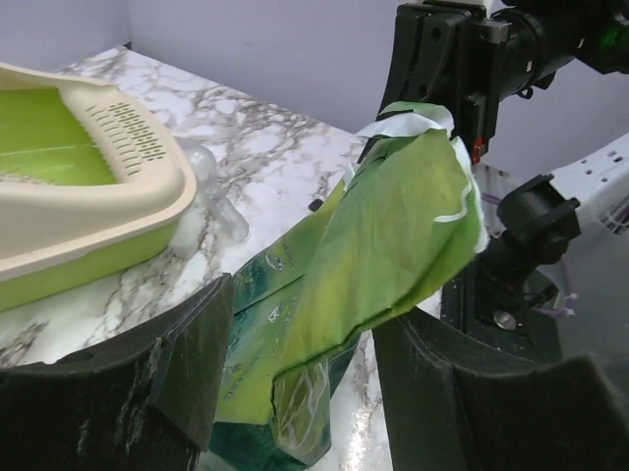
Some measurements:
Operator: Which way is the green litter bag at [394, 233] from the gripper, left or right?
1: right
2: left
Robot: 1
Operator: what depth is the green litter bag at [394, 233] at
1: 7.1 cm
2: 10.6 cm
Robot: 2
